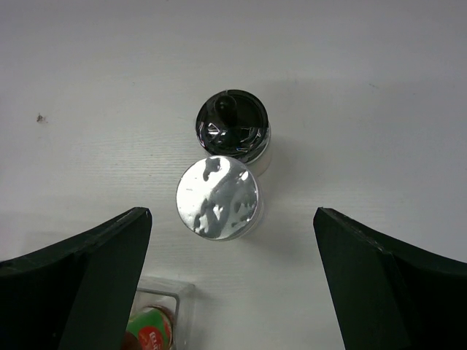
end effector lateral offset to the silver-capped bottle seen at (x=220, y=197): Left: 7 millimetres.
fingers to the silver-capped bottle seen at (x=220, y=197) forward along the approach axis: 30 millimetres.
